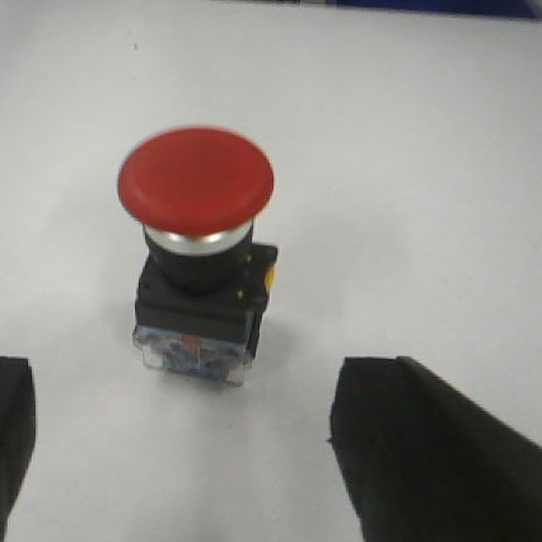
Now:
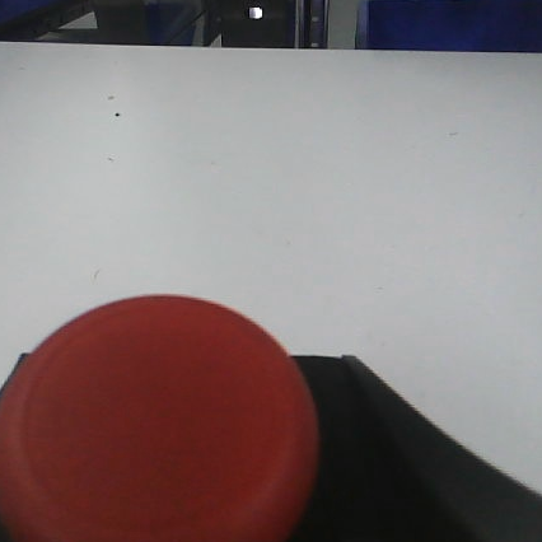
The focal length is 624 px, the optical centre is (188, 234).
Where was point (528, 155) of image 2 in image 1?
[442, 89]
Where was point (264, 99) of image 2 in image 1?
[251, 41]
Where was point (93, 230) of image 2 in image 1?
[125, 131]
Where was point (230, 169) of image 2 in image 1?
[226, 92]
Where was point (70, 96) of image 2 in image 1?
[95, 32]
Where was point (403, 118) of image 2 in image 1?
[356, 60]
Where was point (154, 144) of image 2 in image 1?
[166, 71]
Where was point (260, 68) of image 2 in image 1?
[248, 16]
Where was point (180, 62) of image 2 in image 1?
[183, 9]
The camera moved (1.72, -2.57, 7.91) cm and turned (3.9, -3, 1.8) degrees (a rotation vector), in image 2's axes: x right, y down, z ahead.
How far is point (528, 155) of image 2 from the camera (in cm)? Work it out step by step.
In image 1: (442, 89)
Lens distortion: small
With the camera's turn undone = (442, 89) rotated by (-3.9, 3, -1.8) degrees = (473, 122)
Parallax in x = 473 - 528 = -55 px
Pixels from centre = 473 - 188 = 285 px
Depth = (focal length * move right - pixels from centre * move ahead) / parallax = (624 * 1.72 - 285 * 7.91) / (-55) = (1073.28 - 2254.35) / (-55) = -1181.07 / (-55) = 21.5 cm
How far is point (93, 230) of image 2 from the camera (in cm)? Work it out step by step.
In image 1: (125, 131)
Lens distortion: small
With the camera's turn undone = (125, 131) rotated by (-3.9, 3, -1.8) degrees = (156, 176)
Parallax in x = 156 - 93 = 63 px
Pixels from centre = 156 - 188 = -32 px
Depth = (focal length * move right - pixels from centre * move ahead) / parallax = (624 * 1.72 - (-32) * 7.91) / 63 = (1073.28 - (-253.12)) / 63 = 1326.4 / 63 = 21.1 cm
